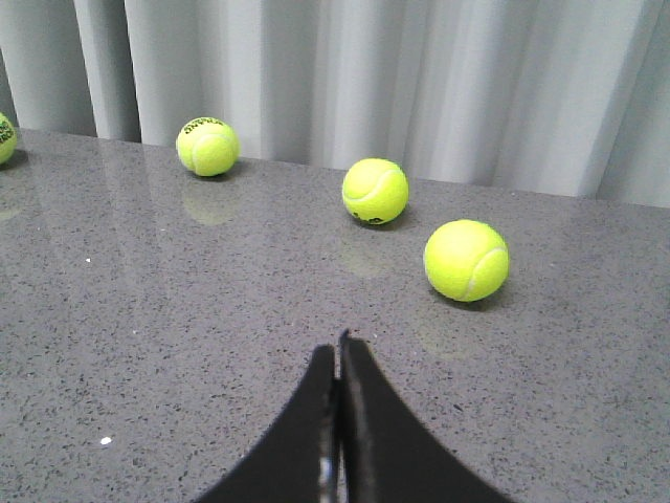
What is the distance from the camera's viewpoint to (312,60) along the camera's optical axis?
62.0cm

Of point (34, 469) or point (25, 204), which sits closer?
point (34, 469)

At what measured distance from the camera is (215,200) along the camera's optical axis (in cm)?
55.7

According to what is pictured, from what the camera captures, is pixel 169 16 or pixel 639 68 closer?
pixel 639 68

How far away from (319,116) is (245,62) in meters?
0.110

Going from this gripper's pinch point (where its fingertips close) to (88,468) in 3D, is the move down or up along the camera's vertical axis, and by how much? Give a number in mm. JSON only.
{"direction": "down", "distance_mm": 91}

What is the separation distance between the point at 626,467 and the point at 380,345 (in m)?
0.164

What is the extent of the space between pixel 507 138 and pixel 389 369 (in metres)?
0.402

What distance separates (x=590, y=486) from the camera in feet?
0.951

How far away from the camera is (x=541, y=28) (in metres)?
0.574

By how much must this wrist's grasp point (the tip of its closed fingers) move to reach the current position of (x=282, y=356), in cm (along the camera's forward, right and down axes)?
(24.3, -3.8, 5.0)

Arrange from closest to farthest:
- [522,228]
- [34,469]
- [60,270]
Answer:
1. [34,469]
2. [60,270]
3. [522,228]

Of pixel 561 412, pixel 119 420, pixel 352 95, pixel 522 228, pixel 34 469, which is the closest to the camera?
pixel 34 469

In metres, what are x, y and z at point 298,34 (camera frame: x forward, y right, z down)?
(0.602, -0.038, -0.238)

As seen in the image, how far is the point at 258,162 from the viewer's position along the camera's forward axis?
65.1 cm

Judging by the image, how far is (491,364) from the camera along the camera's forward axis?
36.7cm

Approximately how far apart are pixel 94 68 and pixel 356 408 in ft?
2.232

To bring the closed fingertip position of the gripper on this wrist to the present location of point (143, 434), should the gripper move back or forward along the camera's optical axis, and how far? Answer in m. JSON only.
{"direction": "forward", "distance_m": 0.184}

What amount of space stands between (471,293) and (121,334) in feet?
0.861

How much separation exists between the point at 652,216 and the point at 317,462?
0.640 metres

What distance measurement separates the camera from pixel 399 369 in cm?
35.7

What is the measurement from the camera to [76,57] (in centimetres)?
67.2

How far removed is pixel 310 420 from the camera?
3.21 inches

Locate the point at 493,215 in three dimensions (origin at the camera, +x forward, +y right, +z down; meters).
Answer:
(0.567, 0.177, -0.026)

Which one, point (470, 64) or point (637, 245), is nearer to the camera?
point (637, 245)

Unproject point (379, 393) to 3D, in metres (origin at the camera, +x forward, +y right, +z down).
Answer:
(0.089, 0.008, 0.027)

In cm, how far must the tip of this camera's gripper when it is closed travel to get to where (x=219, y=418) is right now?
22.3
